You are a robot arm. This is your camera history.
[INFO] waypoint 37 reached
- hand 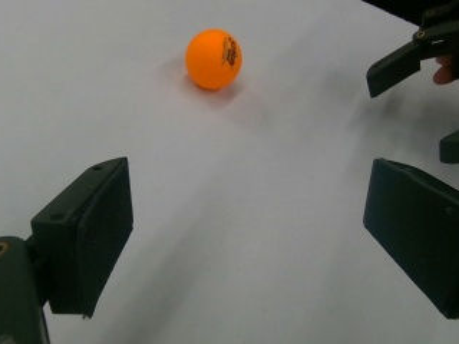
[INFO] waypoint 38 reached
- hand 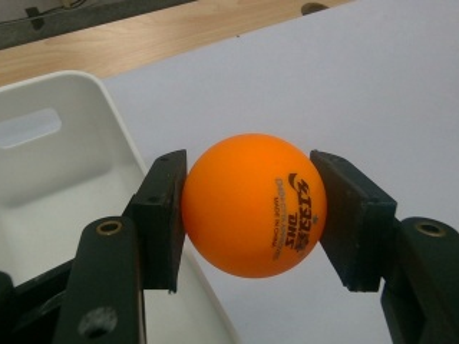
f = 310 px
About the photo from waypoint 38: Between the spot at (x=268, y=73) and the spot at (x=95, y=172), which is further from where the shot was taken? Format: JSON {"value": "spot at (x=268, y=73)"}
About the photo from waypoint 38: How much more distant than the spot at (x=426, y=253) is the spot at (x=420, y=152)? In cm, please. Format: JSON {"value_cm": 24.8}
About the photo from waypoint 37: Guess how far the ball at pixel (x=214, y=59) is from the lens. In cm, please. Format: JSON {"value_cm": 20.3}
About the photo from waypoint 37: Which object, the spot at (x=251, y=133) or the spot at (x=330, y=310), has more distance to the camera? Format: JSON {"value": "spot at (x=251, y=133)"}
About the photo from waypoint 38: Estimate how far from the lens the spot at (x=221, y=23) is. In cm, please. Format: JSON {"value_cm": 40.3}
